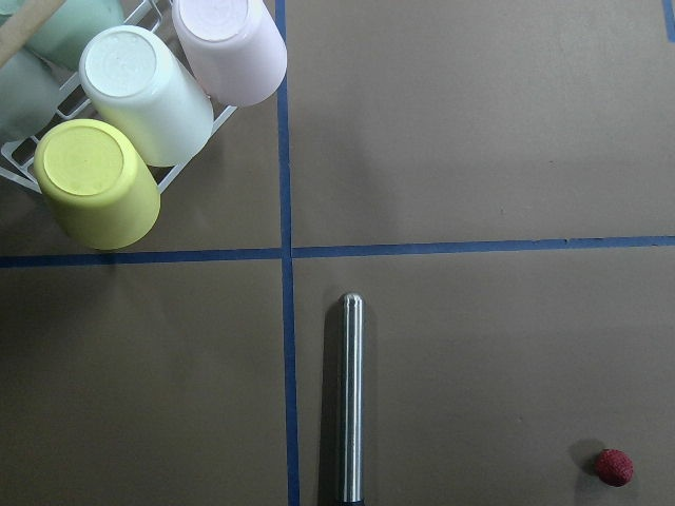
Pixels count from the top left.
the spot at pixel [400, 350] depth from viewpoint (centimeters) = 44.5
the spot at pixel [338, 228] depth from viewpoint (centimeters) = 45.6
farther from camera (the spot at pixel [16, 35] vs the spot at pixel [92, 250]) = spot at pixel [92, 250]
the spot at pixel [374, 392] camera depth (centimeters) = 43.9
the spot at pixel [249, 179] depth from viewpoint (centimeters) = 45.7
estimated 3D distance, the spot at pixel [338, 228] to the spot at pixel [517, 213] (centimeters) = 17.2
